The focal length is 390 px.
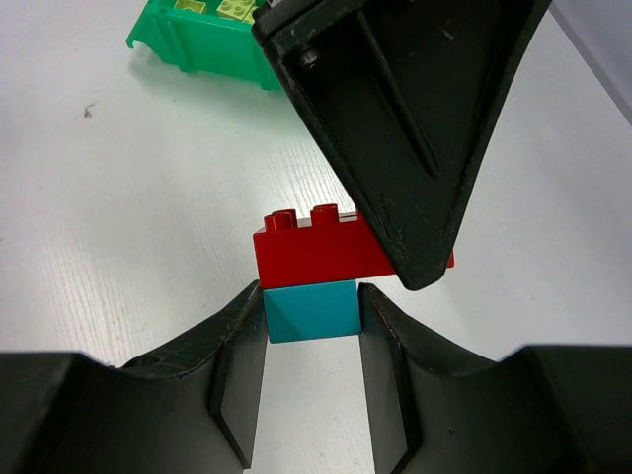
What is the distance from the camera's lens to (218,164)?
38.2 cm

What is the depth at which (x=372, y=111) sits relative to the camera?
0.328 feet

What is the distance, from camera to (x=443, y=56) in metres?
0.097

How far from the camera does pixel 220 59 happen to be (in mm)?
388

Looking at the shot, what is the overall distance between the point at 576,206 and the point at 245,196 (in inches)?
13.28

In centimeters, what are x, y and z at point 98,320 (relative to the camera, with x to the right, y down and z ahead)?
(-18.1, 7.2, 32.7)

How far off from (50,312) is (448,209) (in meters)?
0.344

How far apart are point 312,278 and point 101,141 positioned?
0.343m

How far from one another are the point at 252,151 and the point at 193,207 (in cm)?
8.1

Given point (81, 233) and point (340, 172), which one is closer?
point (340, 172)

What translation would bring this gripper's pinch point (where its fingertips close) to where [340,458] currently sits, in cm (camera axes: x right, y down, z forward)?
(2.2, 15.7, 15.8)

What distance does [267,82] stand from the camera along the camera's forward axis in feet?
1.286

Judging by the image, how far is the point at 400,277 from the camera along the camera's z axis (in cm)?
12.3

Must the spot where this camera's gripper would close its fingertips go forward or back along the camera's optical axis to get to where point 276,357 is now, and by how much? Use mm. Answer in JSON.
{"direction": "forward", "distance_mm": 179}

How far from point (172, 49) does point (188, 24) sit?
0.157 ft

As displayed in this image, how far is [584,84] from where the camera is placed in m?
0.450

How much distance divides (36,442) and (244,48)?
0.384m

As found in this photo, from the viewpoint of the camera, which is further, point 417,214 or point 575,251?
point 575,251

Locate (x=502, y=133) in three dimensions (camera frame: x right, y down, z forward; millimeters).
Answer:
(205, -110, 419)

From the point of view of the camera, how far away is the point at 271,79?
1.285 feet

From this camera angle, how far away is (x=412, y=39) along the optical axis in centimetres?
9.4

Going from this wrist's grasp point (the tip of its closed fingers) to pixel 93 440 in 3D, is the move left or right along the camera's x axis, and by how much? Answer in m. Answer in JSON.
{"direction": "left", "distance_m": 0.023}

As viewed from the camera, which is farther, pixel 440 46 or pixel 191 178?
pixel 191 178

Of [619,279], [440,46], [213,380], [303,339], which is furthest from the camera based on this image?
[619,279]

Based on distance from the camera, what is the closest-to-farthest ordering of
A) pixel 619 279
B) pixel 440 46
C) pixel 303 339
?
1. pixel 440 46
2. pixel 303 339
3. pixel 619 279

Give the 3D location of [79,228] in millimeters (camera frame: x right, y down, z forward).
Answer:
(-212, -6, 351)

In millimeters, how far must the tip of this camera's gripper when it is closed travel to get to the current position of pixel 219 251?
222
